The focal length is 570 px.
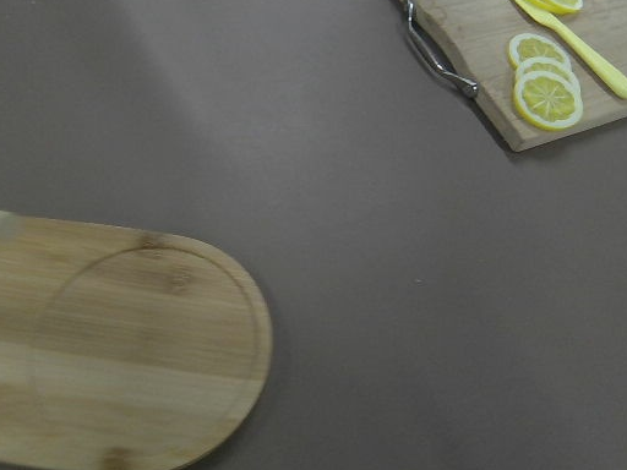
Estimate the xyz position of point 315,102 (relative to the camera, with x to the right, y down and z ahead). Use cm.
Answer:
(0.1, -10.4, 44.4)

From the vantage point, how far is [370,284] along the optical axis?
37.1 cm

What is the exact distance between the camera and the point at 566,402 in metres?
0.354

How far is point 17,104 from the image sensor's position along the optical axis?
39.5 centimetres

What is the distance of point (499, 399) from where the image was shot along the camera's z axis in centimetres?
34.7

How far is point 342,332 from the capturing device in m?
0.351

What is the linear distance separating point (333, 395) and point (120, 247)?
0.153 metres

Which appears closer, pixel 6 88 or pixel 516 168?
pixel 6 88

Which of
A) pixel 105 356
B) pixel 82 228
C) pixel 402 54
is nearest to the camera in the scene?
pixel 105 356

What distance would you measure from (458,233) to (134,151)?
234 millimetres

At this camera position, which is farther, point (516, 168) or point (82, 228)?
point (516, 168)

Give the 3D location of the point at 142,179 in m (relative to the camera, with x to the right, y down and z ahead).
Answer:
(-0.115, -0.037, 0.382)

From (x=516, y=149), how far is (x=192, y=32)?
0.906ft

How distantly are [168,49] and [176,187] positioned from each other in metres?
0.132

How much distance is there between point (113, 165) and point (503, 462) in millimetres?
307

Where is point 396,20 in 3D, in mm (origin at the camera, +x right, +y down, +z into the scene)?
(75, -195, 510)

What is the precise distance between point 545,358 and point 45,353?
0.978 feet

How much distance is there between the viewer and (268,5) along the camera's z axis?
491mm

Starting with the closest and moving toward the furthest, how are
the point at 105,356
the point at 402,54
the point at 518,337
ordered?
1. the point at 105,356
2. the point at 518,337
3. the point at 402,54

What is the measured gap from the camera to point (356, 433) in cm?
32.2

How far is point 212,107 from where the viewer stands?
423 millimetres

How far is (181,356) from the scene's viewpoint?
1.030 ft

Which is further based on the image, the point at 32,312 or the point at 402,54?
the point at 402,54
